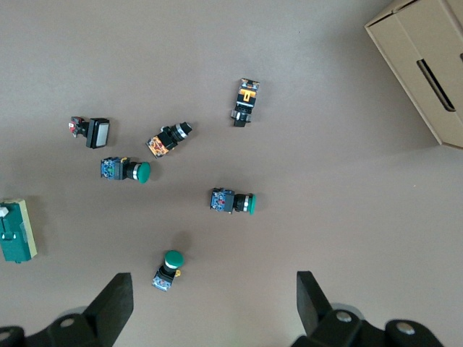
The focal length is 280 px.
Q1. To get my fingers lined up with the box at (417,34), which way and how far do I move sideways?
A1. right: 23.9 cm

Q2. Let me know the depth of the box at (417,34).
A2. 34.1 cm

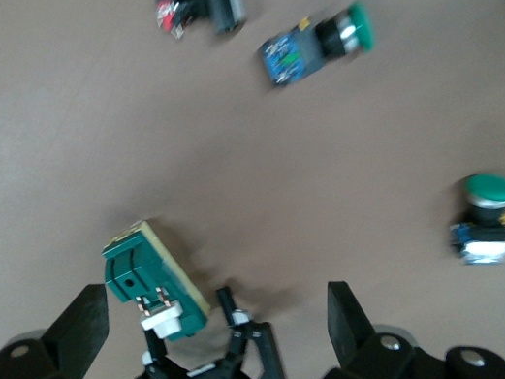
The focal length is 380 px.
Q3. To get my fingers lined up with the green button at (490,187), which way and how far do I move sideways?
A3. right: 21.8 cm

Q4. Let me know the depth of the green button at (490,187).
A4. 30.9 cm

